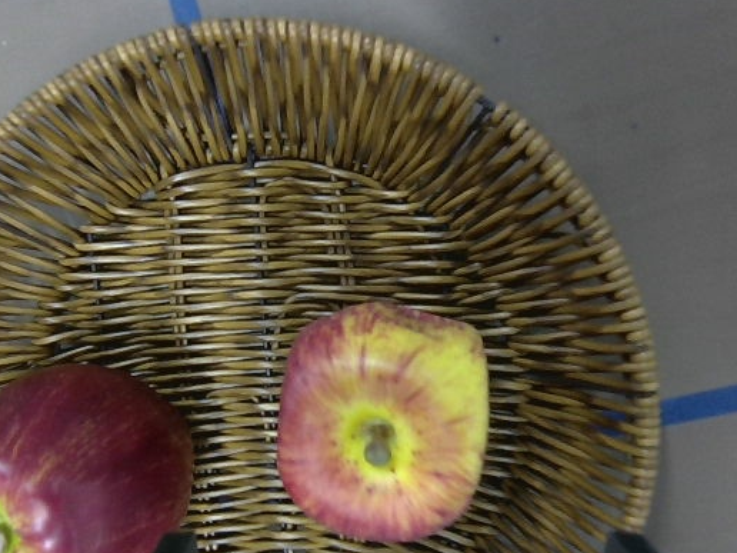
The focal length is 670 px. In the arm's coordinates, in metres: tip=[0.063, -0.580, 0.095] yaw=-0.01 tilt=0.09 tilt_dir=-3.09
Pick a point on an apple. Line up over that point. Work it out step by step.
Apple: at (383, 412)
Where the gripper would land: (391, 462)
Offset right in the image ≈ -0.002 m
Offset up in the image ≈ 0.014 m
Image right, in the arm's axes = (cos(yaw), sin(yaw)) = (cos(-0.01), sin(-0.01)) = (1.000, -0.010)
Image up, in the arm's axes = (-sin(yaw), cos(yaw)) = (0.010, 1.000)
Move = offset right × image right + offset up × image up = -0.002 × (1.000, -0.010) + 0.014 × (0.010, 1.000) = (-0.002, 0.014) m
Target = tip + move = (0.063, -0.580) + (-0.002, 0.014) = (0.061, -0.566) m
Length of the move = √((-0.002)² + 0.014²) = 0.014 m
Already lined up (within 0.02 m)? 0.014 < 0.02, so yes
